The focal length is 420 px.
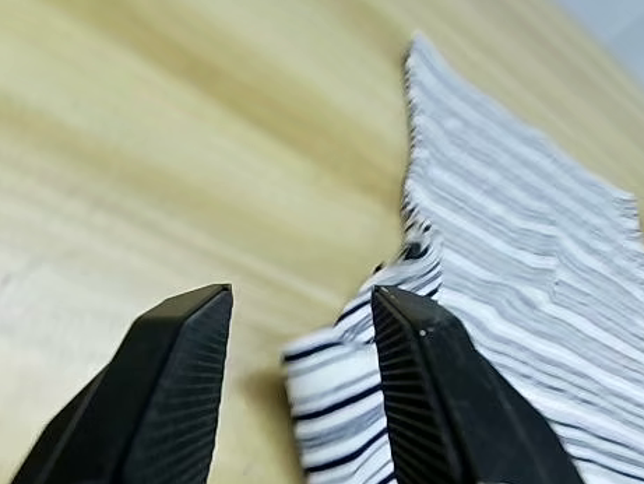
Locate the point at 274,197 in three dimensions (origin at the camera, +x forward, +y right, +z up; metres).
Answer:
(0.205, -0.023, 0.021)

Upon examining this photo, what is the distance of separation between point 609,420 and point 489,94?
28.8 cm

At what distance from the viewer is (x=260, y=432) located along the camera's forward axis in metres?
0.143

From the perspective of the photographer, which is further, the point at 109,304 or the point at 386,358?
the point at 109,304

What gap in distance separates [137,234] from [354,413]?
0.107 metres

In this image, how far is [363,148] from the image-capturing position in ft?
0.864

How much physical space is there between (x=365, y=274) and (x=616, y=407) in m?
0.196

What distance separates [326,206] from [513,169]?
8.33 inches

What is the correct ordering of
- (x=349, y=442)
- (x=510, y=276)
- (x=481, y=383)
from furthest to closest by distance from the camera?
(x=510, y=276) > (x=349, y=442) > (x=481, y=383)

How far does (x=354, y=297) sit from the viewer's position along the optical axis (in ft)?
0.652

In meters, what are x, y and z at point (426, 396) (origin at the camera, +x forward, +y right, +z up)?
(0.061, 0.015, -0.023)

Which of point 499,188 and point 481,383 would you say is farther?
point 499,188

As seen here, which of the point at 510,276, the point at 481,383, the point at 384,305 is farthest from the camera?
the point at 510,276

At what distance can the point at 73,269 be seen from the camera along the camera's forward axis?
0.141m

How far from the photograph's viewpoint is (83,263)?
0.143 metres

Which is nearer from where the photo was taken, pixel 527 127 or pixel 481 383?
pixel 481 383

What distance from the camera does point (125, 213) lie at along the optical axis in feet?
0.525

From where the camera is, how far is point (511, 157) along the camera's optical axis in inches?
14.50

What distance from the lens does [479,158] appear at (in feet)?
1.104

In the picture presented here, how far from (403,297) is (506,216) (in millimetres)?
259

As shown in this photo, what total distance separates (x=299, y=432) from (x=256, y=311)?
49 mm

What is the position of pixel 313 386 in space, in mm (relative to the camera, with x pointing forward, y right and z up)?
(156, -3, -55)

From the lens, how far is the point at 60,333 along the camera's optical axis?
129mm
